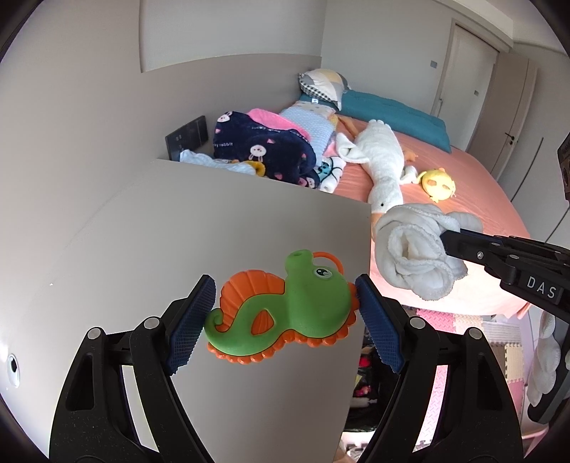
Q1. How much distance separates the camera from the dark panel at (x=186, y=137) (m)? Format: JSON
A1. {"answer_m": 0.521}

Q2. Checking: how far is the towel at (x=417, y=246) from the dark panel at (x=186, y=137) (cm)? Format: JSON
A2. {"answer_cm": 59.5}

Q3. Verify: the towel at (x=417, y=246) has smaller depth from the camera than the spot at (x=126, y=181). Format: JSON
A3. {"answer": true}

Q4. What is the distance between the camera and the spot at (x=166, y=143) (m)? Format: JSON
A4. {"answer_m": 0.459}

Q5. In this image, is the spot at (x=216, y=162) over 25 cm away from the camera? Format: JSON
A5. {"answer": true}

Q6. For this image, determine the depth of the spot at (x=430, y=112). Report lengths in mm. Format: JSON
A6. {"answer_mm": 2127}

